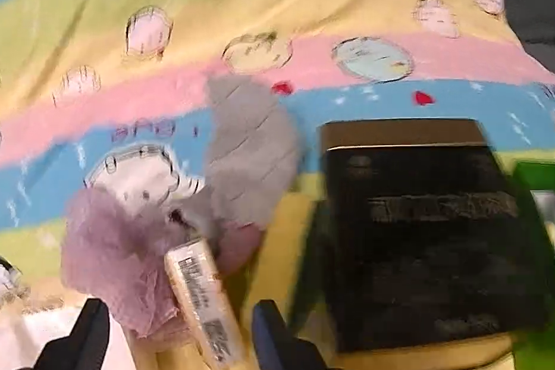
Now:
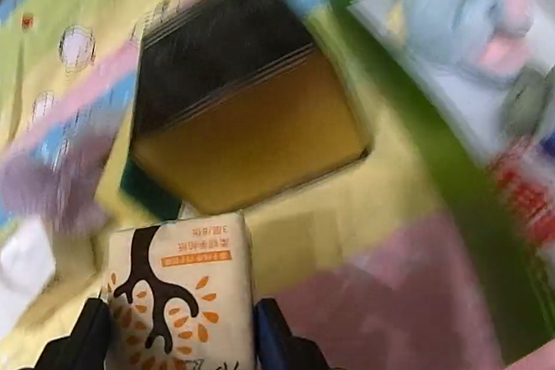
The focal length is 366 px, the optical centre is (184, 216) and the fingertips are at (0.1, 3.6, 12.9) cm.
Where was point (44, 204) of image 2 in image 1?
[125, 283]
